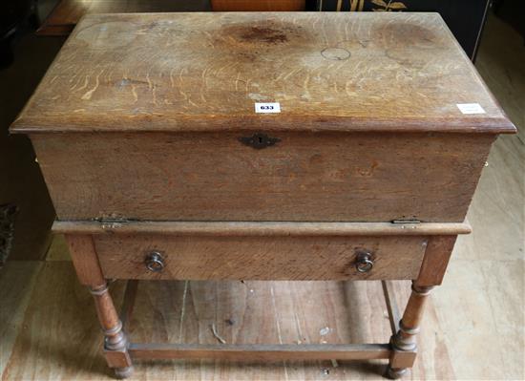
1. How far does the wooden lid @ (263,70) extend at its longest? Round it.
0.8 m
2. From the image, estimate how long the wooden stand really is. Round it.
0.7 m
3. What is the longest measurement of the chest side panel @ (264,178)? Round it.
0.7 m
